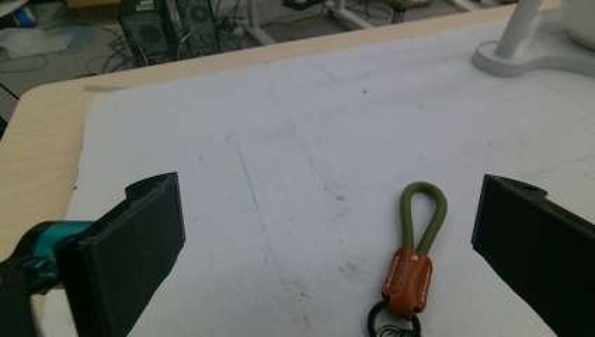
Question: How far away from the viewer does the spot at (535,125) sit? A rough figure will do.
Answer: 11 inches

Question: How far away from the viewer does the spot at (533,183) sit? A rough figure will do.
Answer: 9 inches

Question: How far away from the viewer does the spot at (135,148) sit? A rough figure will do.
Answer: 11 inches

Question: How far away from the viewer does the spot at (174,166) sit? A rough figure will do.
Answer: 10 inches

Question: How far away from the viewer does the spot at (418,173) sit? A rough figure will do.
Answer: 10 inches

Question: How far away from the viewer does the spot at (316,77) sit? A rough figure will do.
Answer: 13 inches

